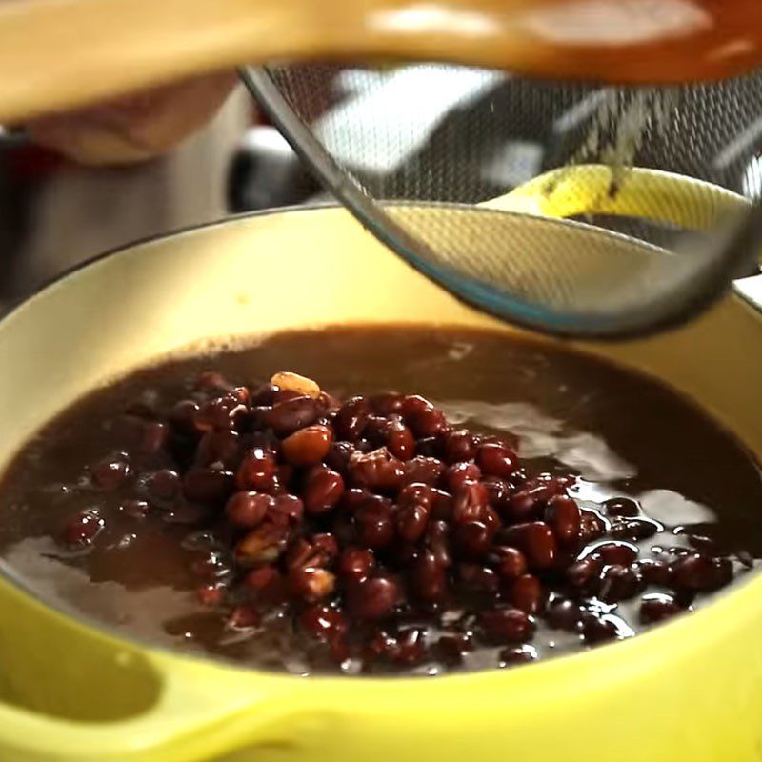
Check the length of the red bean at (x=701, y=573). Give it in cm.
1.3

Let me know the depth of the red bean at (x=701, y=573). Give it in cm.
43.0

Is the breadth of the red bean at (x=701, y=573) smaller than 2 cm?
Yes

